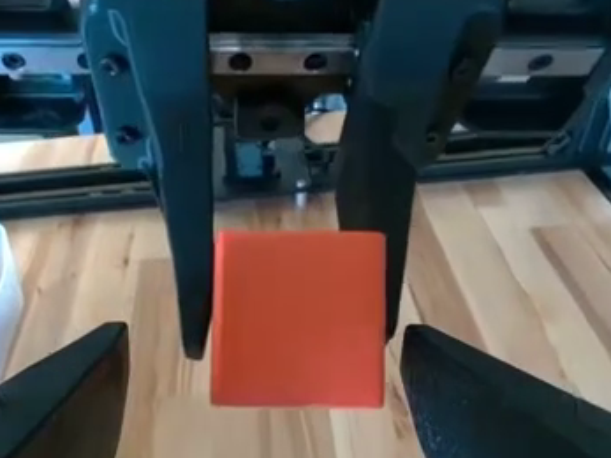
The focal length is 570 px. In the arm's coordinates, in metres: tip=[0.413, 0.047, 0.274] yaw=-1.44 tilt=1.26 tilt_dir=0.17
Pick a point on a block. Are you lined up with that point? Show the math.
Block: pixel (300, 319)
Where the gripper would land if it went straight down: (276, 353)
Offset right in the picture ≈ 0.004 m
Offset up in the picture ≈ 0.002 m
Picture right, in the arm's axes = (cos(yaw), sin(yaw)) = (cos(-1.44), sin(-1.44)) = (0.130, -0.991)
Picture up, in the arm's axes = (-sin(yaw), cos(yaw)) = (0.991, 0.130)
Move = offset right * picture right + offset up * picture up = 0.004 * (0.130, -0.991) + 0.002 * (0.991, 0.130) = (0.003, -0.004) m
Target = tip + move = (0.413, 0.047) + (0.003, -0.004) = (0.416, 0.043) m
Length of the move = sqrt(0.003^2 + (-0.004)^2) = 0.005 m
Lined up (within 0.02 m)? 0.005 < 0.02, so yes
